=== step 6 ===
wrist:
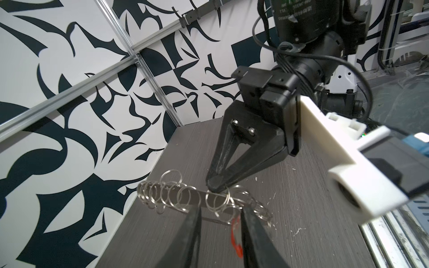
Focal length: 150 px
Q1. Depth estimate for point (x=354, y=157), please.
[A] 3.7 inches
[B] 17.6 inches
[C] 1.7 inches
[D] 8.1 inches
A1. A

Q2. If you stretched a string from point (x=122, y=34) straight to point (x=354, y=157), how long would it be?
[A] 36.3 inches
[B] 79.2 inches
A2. A

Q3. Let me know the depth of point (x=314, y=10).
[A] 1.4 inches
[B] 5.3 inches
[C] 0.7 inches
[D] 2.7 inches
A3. B

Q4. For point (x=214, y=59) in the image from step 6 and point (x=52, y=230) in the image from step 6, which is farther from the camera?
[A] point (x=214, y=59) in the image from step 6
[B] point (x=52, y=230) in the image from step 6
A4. A

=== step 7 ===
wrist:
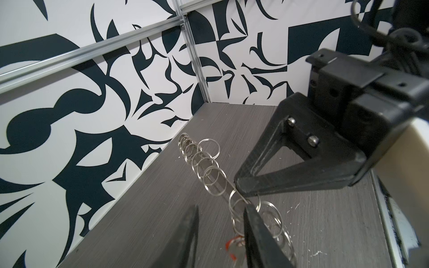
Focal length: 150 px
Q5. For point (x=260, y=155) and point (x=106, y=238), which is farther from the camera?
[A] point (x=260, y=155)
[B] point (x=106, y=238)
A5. B

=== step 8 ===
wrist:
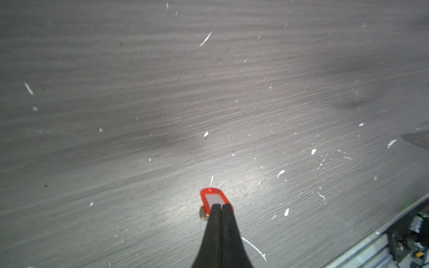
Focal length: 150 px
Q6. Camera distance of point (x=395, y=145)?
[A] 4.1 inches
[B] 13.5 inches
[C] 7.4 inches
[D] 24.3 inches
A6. B

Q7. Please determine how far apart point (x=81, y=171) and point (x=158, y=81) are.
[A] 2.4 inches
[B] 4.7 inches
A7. B

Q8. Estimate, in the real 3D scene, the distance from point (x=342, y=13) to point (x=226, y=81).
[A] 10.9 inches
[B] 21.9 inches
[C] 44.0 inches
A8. A

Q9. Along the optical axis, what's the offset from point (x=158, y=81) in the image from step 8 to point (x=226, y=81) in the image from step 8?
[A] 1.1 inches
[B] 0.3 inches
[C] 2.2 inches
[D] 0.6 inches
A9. A

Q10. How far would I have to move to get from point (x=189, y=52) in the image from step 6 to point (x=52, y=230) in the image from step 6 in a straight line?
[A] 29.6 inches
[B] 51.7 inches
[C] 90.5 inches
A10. A

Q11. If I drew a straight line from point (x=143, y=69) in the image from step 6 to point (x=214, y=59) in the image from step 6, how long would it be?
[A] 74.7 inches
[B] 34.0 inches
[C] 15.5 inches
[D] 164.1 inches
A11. C

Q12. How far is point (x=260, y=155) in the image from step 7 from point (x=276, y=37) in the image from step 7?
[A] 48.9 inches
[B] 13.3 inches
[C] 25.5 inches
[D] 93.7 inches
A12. C

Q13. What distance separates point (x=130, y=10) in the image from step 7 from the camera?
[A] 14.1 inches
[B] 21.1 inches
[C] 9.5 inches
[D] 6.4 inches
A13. B

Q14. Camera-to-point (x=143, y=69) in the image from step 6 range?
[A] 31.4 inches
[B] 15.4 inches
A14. A

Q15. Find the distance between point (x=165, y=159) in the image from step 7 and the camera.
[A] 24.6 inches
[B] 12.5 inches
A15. A

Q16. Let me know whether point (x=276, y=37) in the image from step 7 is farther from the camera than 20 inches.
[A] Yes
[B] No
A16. A

